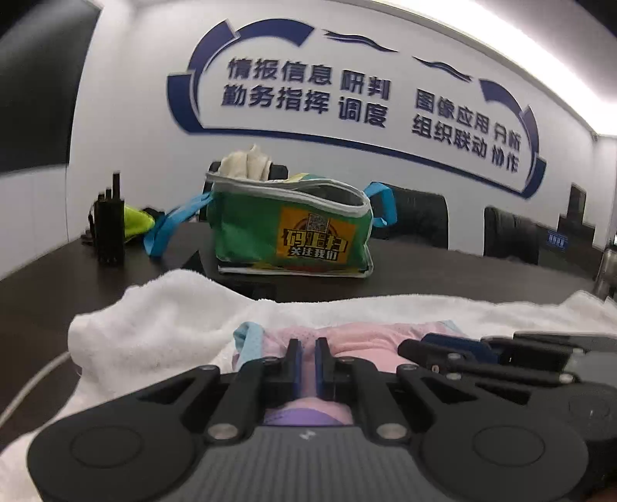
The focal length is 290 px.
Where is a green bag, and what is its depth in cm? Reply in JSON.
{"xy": [299, 225], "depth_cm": 46.1}
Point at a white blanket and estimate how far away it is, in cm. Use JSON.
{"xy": [172, 324], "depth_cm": 22.9}
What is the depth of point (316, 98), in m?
2.026
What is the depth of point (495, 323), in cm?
40.5
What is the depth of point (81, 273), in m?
0.382
